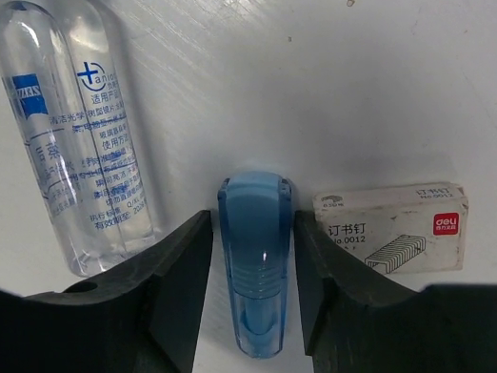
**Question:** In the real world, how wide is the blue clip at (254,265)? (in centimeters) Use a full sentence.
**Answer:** The real width of the blue clip at (254,265) is roughly 2.5 centimeters.

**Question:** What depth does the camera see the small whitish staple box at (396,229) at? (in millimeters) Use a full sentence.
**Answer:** Relative to the camera, the small whitish staple box at (396,229) sits at a depth of 131 millimeters.

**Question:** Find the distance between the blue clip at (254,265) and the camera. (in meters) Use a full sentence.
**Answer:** The distance between the lens and the blue clip at (254,265) is 0.140 meters.

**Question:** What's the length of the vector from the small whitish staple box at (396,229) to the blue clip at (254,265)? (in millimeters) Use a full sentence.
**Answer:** Measured point to point, the small whitish staple box at (396,229) and the blue clip at (254,265) are 53 millimeters apart.

